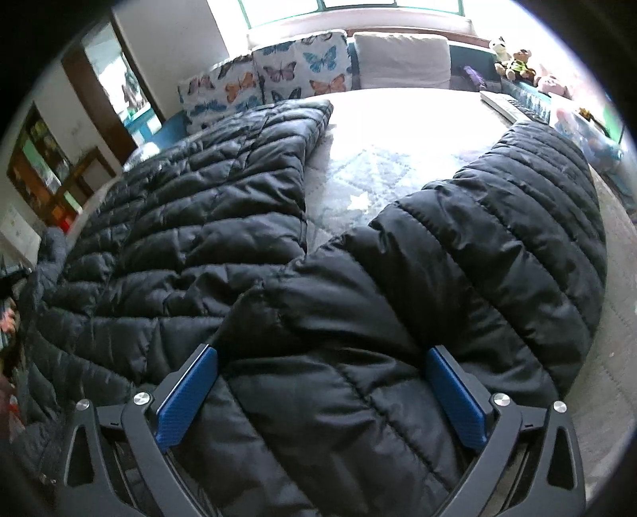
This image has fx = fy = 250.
camera depth of the spot at pixel (389, 226): 4 in
the spot at pixel (213, 102) depth estimate: 42 in
viewer distance to the spot at pixel (431, 347): 4 in
the spot at pixel (406, 371) depth value: 3 in
distance the spot at pixel (431, 347) to the spot at pixel (213, 102): 62 in
sensor-to-spot at pixel (319, 267) distance: 4 in
the spot at pixel (384, 389) distance to camera: 3 in
